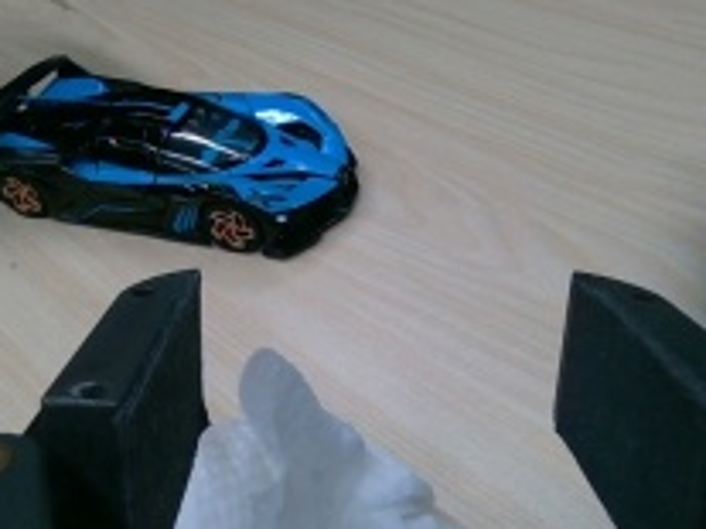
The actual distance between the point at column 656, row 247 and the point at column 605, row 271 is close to 2.1 cm.
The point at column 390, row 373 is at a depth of 21.4 cm.
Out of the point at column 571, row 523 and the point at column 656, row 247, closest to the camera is the point at column 571, row 523.
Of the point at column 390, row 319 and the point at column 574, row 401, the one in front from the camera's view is the point at column 574, row 401.
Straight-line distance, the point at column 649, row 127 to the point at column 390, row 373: 15.6 cm.
